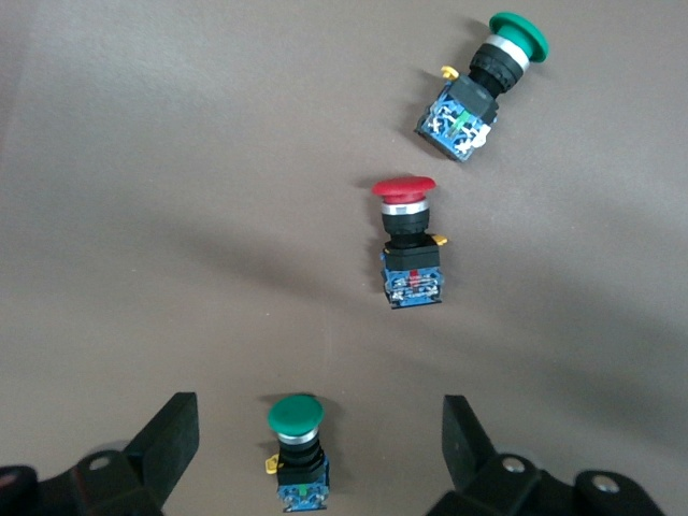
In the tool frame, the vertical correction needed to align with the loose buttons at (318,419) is 54 millimeters down.
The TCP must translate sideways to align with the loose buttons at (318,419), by 9 millimeters left.
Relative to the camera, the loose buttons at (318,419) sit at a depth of 282 millimeters.
